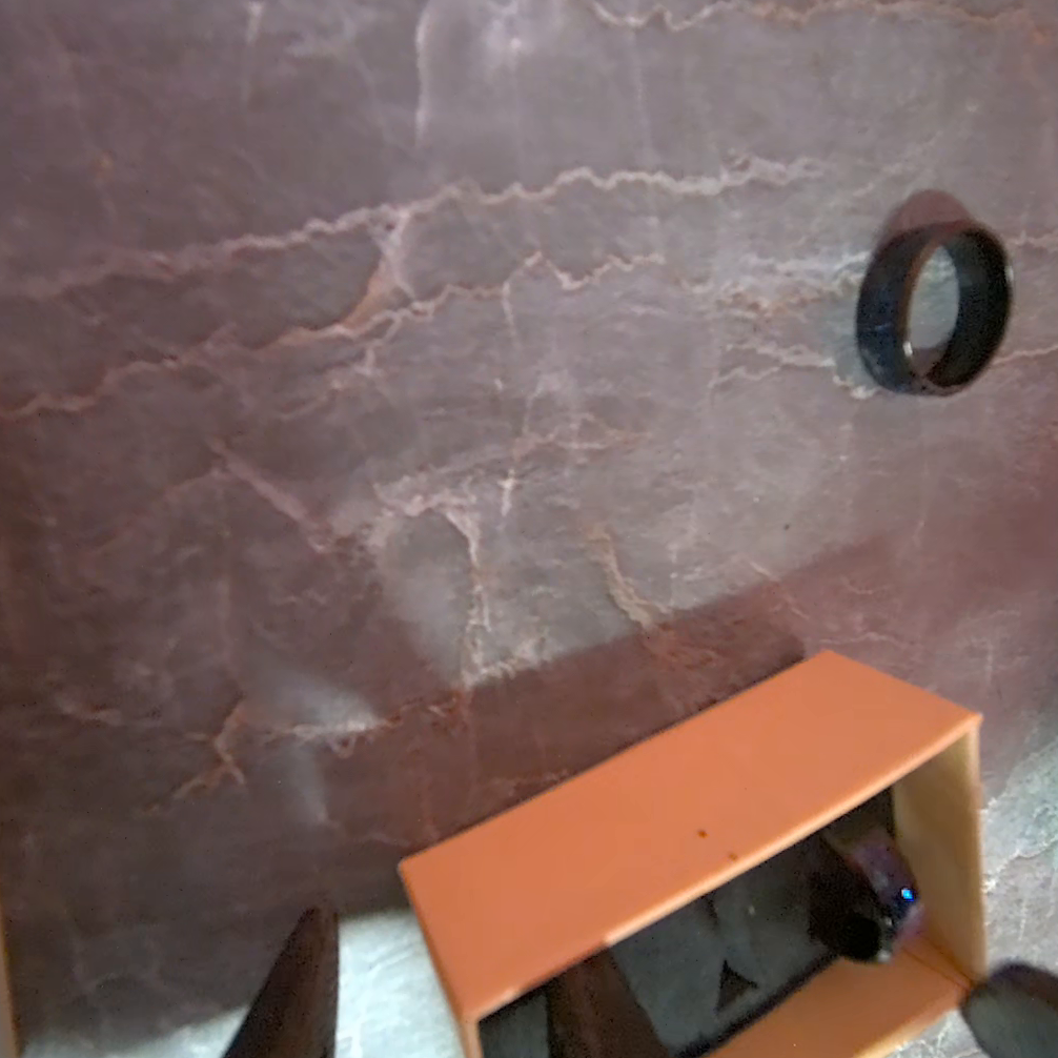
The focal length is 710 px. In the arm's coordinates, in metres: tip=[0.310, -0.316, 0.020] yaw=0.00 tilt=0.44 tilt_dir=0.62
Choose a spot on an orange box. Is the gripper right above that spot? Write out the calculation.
Orange box: pixel (571, 870)
Where the gripper would land: (442, 940)
Error right in the image ≈ 0.013 m
Error up in the image ≈ 0.013 m
Image right, in the arm's axes = (cos(yaw), sin(yaw)) = (cos(0.00), sin(0.00)) = (1.000, 0.000)
Image up, in the arm's axes = (-sin(yaw), cos(yaw)) = (0.000, 1.000)
Move = error right × image right + error up × image up = 0.013 × (1.000, 0.000) + 0.013 × (0.000, 1.000) = (0.013, 0.013) m
New position = tip + move = (0.310, -0.316) + (0.013, 0.013) = (0.323, -0.303) m
Length of the move = √(0.013² + 0.013²) = 0.018 m
Lined up (within 0.02 m)? 0.018 < 0.02, so yes
